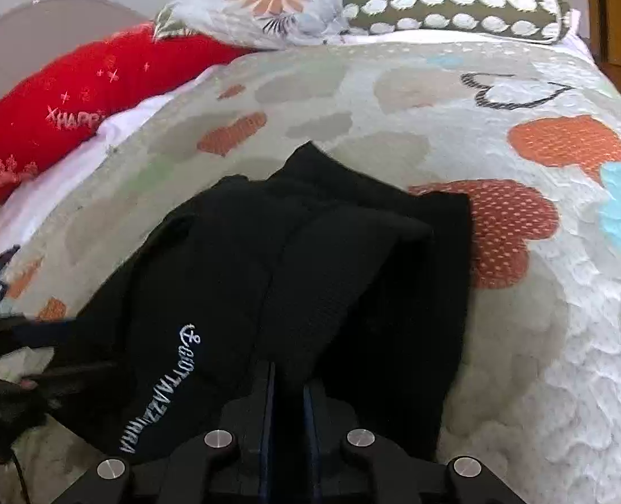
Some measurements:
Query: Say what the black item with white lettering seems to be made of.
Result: It seems to be made of soft fabric.
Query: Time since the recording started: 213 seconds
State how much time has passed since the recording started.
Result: 213 seconds have passed since the recording started.
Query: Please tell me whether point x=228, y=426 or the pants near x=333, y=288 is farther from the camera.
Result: pants near x=333, y=288
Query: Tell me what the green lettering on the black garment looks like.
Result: The lettering on the black garment is white, not green.
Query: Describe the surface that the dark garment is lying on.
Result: It is lying on a bed covered with a pale quilted bedspread with a colorful pattern.
